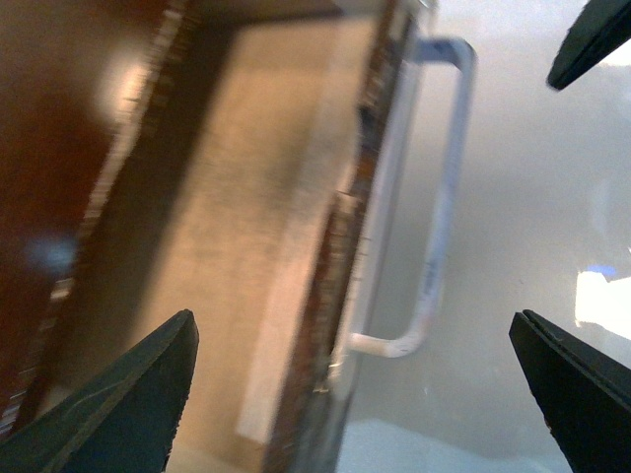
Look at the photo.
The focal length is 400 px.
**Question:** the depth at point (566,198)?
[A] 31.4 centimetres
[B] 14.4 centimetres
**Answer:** A

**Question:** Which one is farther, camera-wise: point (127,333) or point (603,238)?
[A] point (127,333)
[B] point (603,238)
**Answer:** B

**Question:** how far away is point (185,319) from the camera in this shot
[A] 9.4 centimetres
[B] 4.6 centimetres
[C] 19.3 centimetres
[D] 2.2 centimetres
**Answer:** A

